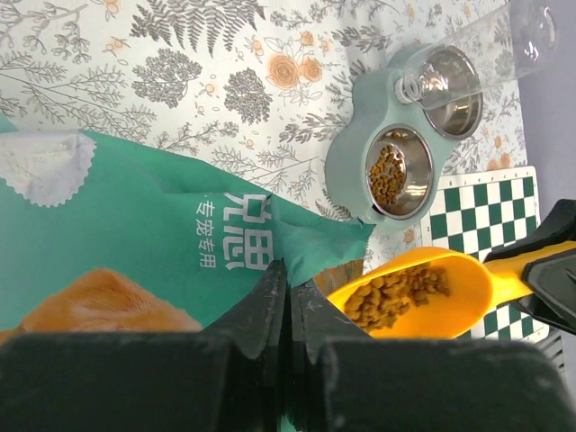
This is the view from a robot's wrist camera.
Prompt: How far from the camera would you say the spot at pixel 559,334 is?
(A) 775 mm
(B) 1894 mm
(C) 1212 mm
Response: A

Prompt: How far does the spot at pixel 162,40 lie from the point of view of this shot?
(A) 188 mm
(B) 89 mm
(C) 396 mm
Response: C

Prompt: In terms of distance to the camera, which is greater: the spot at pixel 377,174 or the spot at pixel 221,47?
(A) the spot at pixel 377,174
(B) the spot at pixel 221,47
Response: A

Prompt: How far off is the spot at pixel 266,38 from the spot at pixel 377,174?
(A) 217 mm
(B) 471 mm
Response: A

